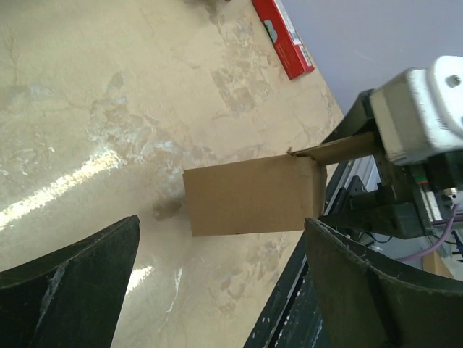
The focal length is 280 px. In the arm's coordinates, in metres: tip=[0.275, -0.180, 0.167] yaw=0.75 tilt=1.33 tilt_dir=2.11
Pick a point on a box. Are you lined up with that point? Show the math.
Box: at (268, 193)
Going straight down, the gripper lands at: (114, 255)
Error right in the image ≈ 0.064 m
Error up in the image ≈ 0.038 m
Image right, in the arm's axes = (cos(yaw), sin(yaw)) = (cos(0.75), sin(0.75)) = (0.732, 0.682)
Image up, in the arm's axes = (-sin(yaw), cos(yaw)) = (-0.682, 0.732)
Move = error right · image right + error up · image up = 0.064 · (0.732, 0.682) + 0.038 · (-0.682, 0.732) = (0.021, 0.071) m
Goal = tip + move = (0.275, -0.180) + (0.021, 0.071) = (0.296, -0.109) m
Length of the move = √(0.021² + 0.071²) = 0.074 m
Lined up (within 0.02 m)? 0.074 ≥ 0.02, so no
